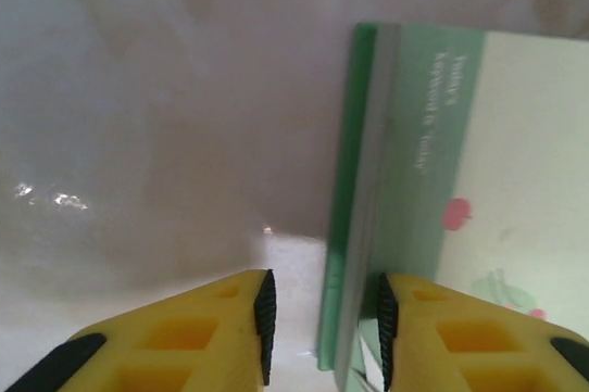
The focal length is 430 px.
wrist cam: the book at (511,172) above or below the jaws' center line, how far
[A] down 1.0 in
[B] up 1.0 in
B
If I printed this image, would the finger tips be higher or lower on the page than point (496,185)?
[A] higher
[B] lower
B
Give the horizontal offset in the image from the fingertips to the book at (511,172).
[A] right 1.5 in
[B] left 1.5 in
A
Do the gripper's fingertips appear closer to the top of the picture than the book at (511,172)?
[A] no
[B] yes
A
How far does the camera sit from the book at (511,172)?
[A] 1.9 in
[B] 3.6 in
B
